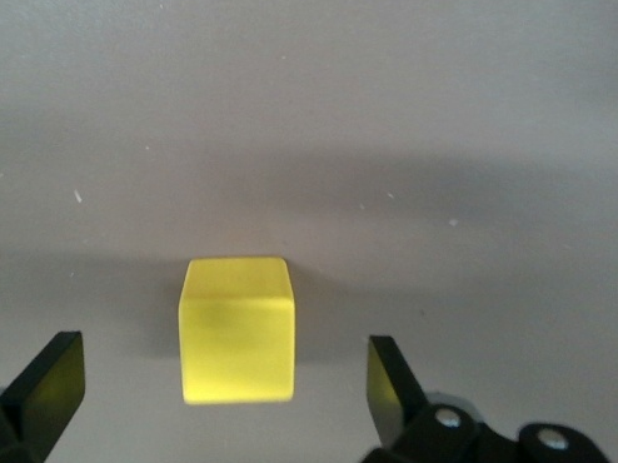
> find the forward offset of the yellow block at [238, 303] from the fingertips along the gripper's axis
about 43 mm
